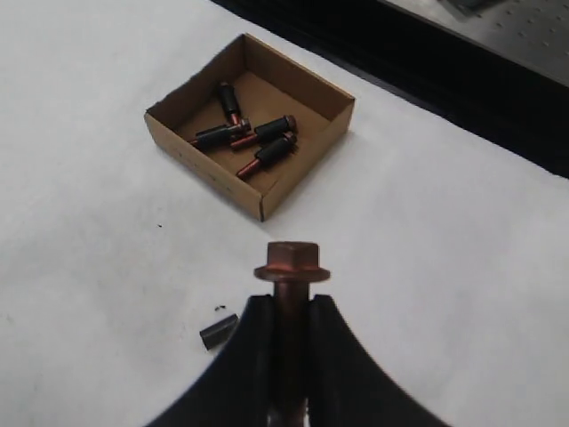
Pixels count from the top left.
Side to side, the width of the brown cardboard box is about 15.7cm.
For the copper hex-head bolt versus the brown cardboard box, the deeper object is the brown cardboard box.
